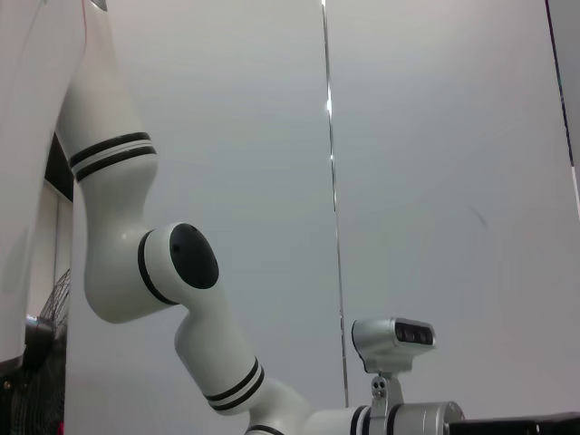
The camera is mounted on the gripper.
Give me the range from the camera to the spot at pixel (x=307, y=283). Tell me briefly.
I'd estimate 34.1 in.

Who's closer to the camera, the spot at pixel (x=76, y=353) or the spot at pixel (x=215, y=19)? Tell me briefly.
The spot at pixel (x=76, y=353) is nearer.

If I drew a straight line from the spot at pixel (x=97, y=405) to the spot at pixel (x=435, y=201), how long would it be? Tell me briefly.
About 23.7 in.

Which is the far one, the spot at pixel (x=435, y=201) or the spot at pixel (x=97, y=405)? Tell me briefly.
Farther: the spot at pixel (x=435, y=201)

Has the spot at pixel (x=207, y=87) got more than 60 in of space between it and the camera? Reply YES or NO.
NO

